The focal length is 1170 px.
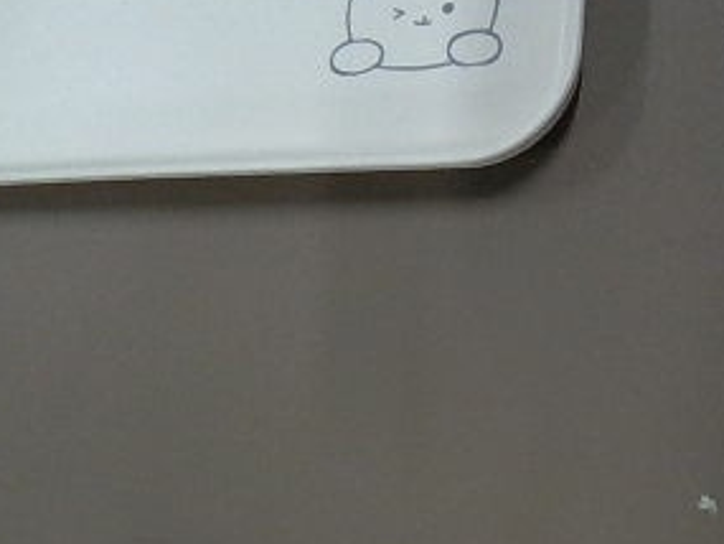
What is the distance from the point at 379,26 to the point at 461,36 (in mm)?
30

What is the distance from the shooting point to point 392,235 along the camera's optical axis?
1.234 feet

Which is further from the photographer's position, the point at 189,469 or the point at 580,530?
the point at 189,469

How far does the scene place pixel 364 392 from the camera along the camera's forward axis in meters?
0.368

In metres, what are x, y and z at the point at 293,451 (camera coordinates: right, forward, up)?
(-0.022, 0.375, -0.057)

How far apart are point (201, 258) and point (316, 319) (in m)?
0.050

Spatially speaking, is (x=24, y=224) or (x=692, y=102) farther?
(x=24, y=224)

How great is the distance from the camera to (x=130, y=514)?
39.6cm

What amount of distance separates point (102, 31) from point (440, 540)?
0.736 ft

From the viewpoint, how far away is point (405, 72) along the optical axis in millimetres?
385

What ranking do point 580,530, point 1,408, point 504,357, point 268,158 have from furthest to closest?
1. point 1,408
2. point 268,158
3. point 504,357
4. point 580,530

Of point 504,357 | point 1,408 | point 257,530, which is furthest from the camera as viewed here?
point 1,408

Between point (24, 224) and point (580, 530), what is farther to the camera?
point (24, 224)

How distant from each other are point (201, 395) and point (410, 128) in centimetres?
11.1

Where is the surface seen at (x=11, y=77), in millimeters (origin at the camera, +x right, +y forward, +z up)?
(-128, 459, 71)

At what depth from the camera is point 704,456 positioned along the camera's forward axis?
31.7cm

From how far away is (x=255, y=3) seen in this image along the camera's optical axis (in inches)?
16.45

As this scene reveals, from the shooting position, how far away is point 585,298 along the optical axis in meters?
0.343

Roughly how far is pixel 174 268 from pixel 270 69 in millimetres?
74

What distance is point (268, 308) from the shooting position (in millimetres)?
390

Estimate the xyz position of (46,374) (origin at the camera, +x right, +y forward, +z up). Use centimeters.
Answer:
(-10.9, 42.4, -3.6)

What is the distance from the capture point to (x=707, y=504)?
31.4cm

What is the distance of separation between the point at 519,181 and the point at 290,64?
9.4cm
